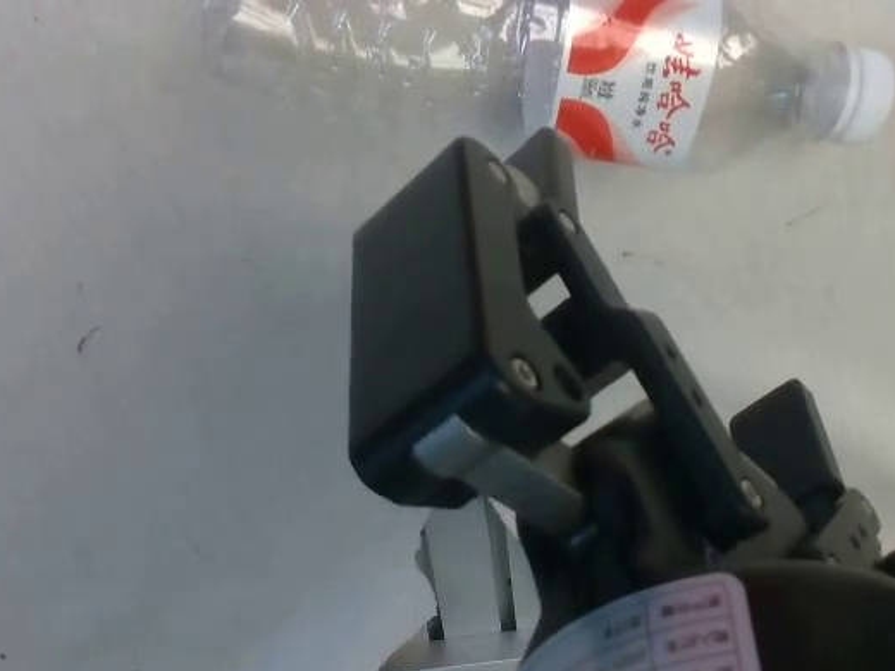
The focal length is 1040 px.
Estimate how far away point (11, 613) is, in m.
0.531
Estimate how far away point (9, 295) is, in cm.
42.0
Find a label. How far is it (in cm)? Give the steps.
Pixel: (639, 61)
Endpoints: (561, 64), (709, 88)
Apparent size = sqrt((709 - 561)^2 + (88 - 64)^2) = 150 px
Physical size: about 4.8 cm
Depth = focal length * physical size / apparent size = 1040 * 4.8 / 150 = 33.3 cm
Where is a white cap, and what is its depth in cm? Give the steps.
Pixel: (852, 90)
Endpoints: (807, 86), (893, 103)
Apparent size = sqrt((893 - 807)^2 + (103 - 86)^2) = 88 px
Physical size: about 2.9 cm
Depth = focal length * physical size / apparent size = 1040 * 2.9 / 88 = 34.3 cm
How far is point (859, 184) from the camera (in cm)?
42.6
